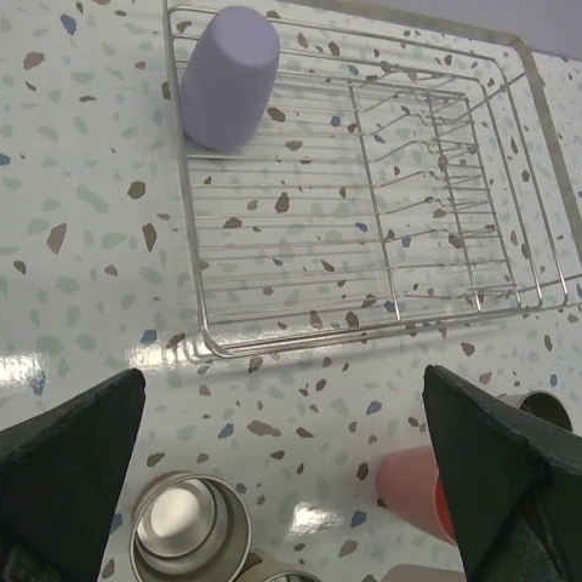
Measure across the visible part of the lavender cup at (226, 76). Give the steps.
Real size ≈ 6.6 cm
Edge pixels: (189, 62), (270, 93)
Size in pixels = √((270 - 189)² + (93 - 62)²) = 87 px
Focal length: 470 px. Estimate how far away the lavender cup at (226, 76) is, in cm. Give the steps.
Distance from the camera = focal length · real size / size in pixels = 470 · 6.6 / 87 = 35.7 cm
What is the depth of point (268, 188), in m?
0.479
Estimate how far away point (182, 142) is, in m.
0.395
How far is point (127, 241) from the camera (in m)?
0.412
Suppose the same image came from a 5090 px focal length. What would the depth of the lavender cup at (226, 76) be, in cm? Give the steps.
Distance from the camera = focal length · real size / size in pixels = 5090 · 6.6 / 87 = 386.1 cm
